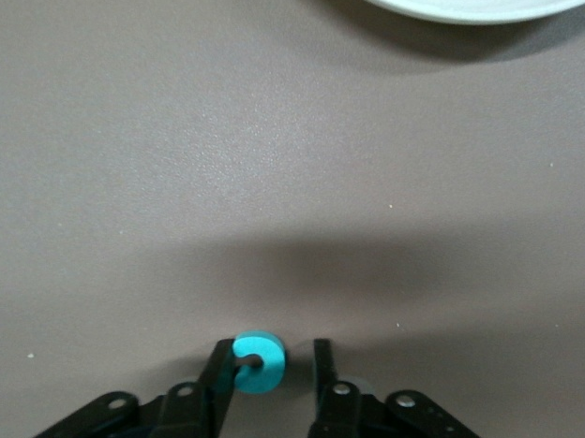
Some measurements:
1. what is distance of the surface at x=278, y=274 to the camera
6.1 inches
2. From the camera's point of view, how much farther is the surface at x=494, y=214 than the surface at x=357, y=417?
2.1 inches
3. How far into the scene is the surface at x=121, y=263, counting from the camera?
6.1 inches
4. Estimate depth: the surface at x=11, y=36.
5.9 inches
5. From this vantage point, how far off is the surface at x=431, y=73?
5.9 inches
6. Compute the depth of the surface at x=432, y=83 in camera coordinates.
5.9 inches
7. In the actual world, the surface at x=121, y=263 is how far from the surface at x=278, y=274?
2.6 inches
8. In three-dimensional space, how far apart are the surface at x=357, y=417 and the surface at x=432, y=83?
5.1 inches
